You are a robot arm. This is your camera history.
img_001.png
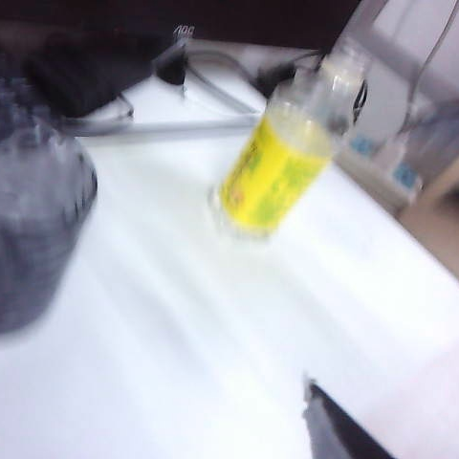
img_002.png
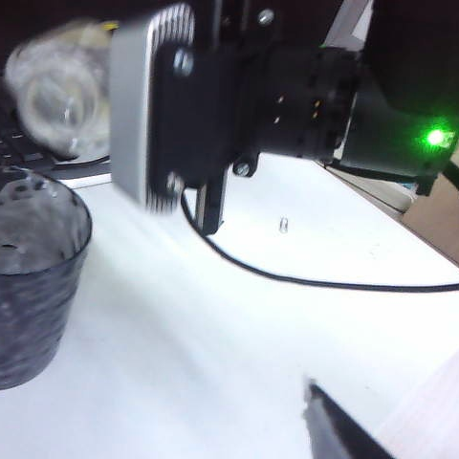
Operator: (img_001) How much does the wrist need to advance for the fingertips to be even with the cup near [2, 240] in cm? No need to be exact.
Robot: 9cm.
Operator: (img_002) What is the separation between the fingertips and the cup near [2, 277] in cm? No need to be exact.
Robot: 11cm.
